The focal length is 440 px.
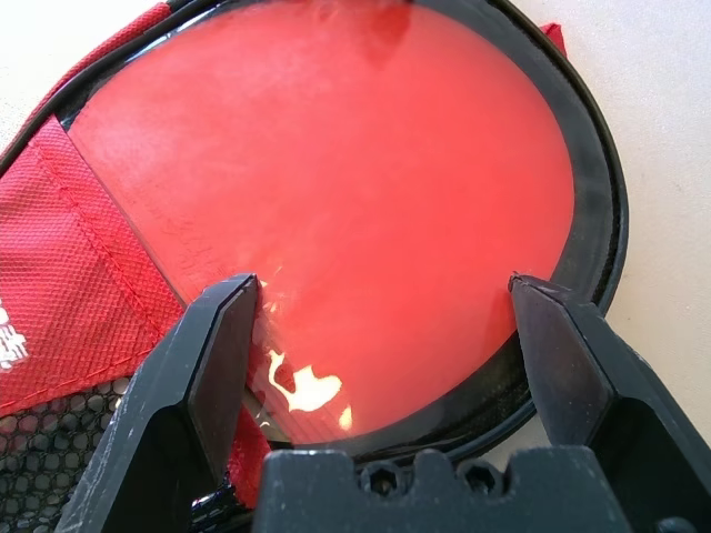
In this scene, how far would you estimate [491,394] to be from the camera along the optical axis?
0.12 m

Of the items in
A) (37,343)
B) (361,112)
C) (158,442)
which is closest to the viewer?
(158,442)

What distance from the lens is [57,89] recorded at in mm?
130

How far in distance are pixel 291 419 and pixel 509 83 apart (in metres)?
0.13

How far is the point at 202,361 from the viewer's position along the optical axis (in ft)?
0.27

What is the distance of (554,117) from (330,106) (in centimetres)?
7.6

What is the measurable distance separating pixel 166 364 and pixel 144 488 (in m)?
0.02

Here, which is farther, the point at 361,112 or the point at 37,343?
the point at 361,112

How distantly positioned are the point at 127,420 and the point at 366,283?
7.3 cm

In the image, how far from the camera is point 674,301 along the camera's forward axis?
13.4 centimetres

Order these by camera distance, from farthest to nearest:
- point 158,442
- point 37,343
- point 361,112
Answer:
point 361,112, point 37,343, point 158,442

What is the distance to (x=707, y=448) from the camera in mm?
62

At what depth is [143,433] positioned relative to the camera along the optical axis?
0.213ft

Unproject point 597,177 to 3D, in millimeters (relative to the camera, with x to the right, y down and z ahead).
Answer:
(81, -30, 141)

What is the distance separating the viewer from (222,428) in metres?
0.09

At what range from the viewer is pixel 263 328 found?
0.378 feet

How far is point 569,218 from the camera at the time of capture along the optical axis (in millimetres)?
136

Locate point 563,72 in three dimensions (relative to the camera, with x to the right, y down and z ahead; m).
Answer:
(0.076, -0.070, 0.154)

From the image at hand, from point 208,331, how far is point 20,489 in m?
0.06

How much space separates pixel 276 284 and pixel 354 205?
35mm

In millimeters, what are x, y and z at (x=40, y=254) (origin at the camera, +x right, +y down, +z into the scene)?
(-78, -3, 108)

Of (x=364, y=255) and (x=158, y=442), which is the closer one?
(x=158, y=442)

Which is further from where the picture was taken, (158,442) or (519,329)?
(519,329)
